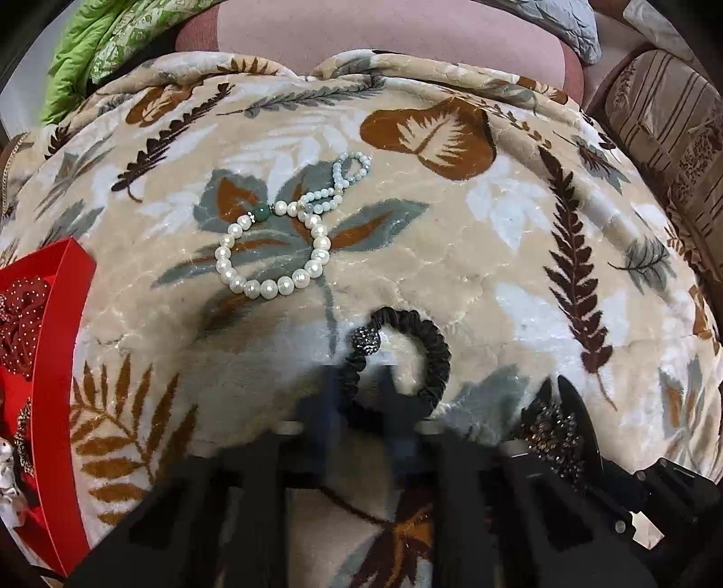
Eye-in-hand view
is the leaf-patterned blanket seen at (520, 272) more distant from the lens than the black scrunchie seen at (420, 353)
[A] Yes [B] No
[A] Yes
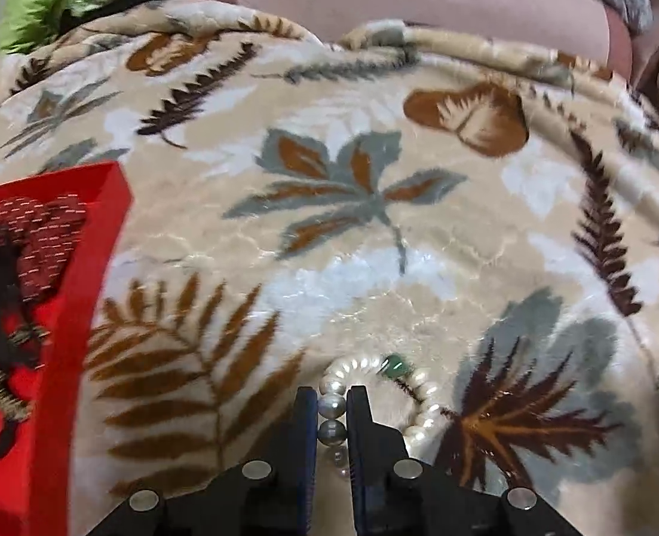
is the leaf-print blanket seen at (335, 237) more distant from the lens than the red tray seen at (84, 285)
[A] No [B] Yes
[B] Yes
